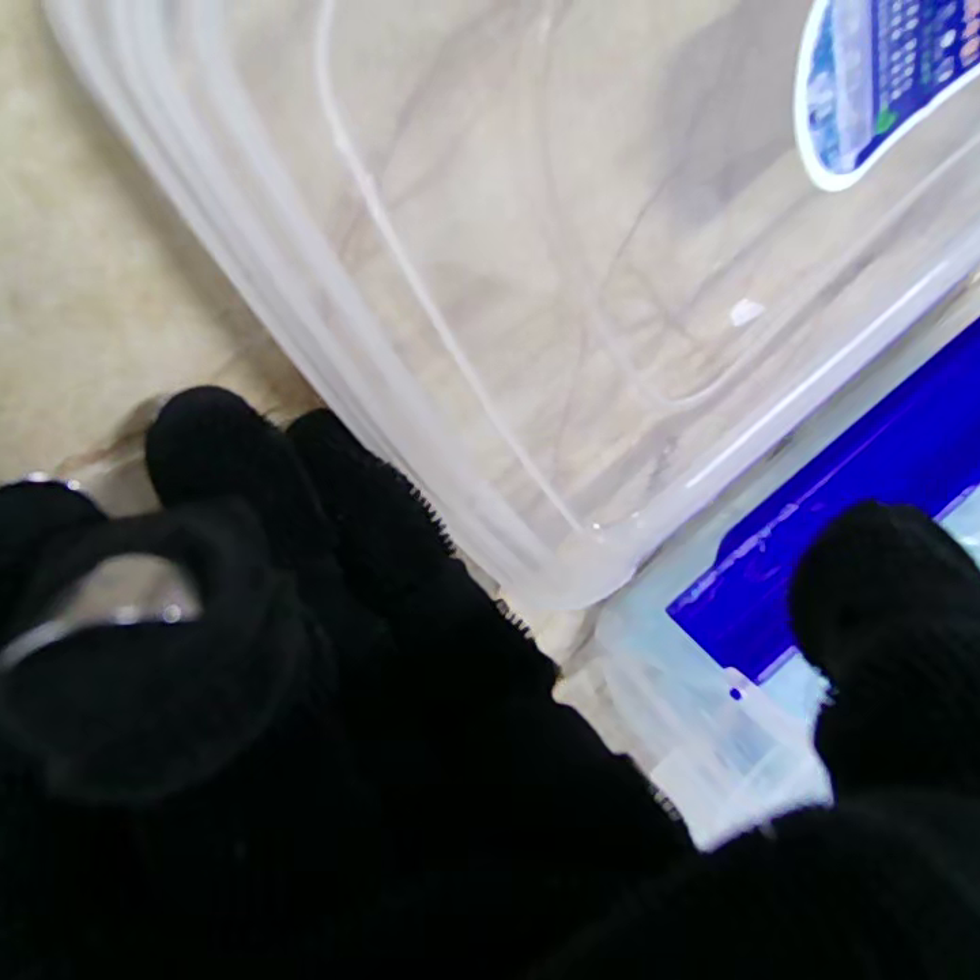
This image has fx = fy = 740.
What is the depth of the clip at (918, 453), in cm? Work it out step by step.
True size ≈ 3.2 cm
Opposite edges: (875, 406), (960, 499)
Size in the image = √((960 - 875)² + (499 - 406)²) = 126 px
Distance = focal length × true size / size in the image = 740 × 3.2 / 126 = 18.8 cm
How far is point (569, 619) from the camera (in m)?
0.210
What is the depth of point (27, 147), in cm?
8.1
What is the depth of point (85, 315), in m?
0.094
